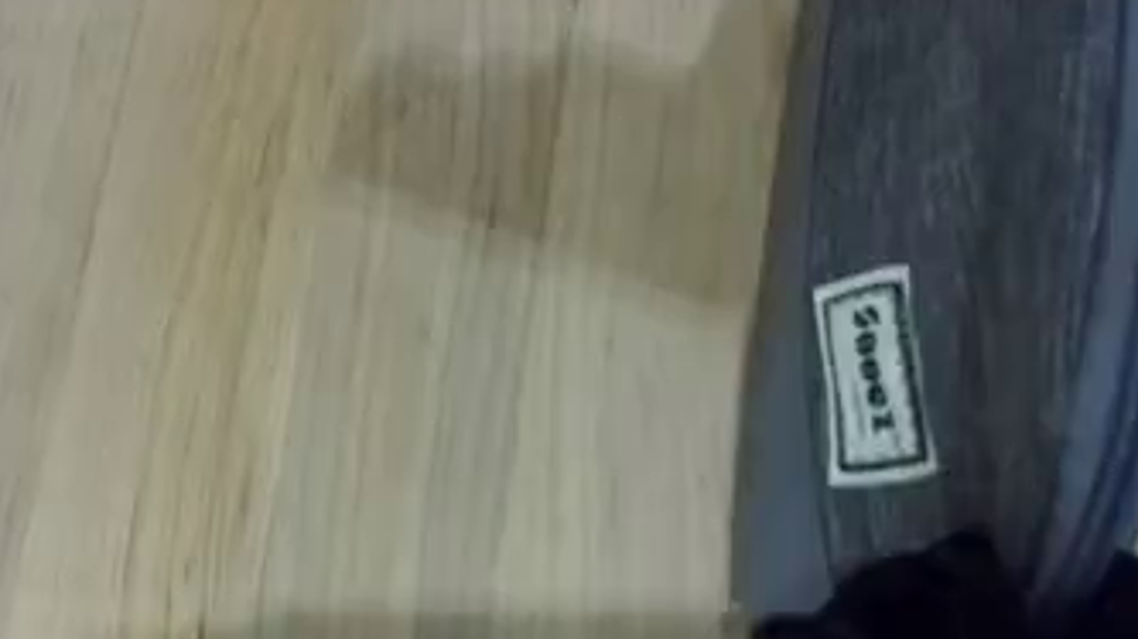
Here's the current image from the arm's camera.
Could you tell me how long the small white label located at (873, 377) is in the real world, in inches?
1.4 inches

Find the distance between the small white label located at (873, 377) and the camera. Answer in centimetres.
21.3 centimetres

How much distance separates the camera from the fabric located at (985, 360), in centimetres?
19.8 centimetres

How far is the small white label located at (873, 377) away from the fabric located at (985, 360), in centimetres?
2.2 centimetres

